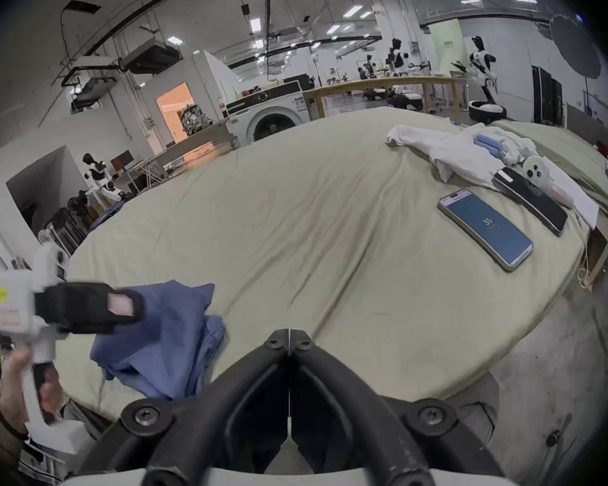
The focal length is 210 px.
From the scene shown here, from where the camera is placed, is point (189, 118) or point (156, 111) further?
point (156, 111)

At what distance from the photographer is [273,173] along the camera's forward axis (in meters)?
0.514

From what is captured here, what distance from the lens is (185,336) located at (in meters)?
0.189

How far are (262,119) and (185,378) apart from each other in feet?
5.403

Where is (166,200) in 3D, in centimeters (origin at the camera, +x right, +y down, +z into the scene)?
(-52.2, -16.4, 66.0)

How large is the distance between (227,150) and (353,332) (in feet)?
6.713

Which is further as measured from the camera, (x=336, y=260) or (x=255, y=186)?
(x=255, y=186)

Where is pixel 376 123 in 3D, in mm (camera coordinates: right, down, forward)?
(282, -450, 675)

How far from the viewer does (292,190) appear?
16.29 inches

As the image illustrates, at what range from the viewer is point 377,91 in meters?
4.920

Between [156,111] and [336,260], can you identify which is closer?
[336,260]

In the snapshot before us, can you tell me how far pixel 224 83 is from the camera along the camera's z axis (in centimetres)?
509.5

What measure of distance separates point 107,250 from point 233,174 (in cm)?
54.5

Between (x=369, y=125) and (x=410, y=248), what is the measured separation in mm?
629

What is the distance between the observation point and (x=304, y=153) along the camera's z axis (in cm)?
57.8

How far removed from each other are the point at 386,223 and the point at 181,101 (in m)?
7.153

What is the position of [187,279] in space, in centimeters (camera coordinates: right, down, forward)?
(-19.0, 6.0, 29.8)

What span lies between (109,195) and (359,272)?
4.440 metres

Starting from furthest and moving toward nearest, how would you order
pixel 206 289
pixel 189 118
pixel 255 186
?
pixel 189 118, pixel 255 186, pixel 206 289

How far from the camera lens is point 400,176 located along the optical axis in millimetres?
350

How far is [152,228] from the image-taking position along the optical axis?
49.5 centimetres

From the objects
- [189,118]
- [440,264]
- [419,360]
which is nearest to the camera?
[419,360]

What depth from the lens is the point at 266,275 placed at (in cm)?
26.4
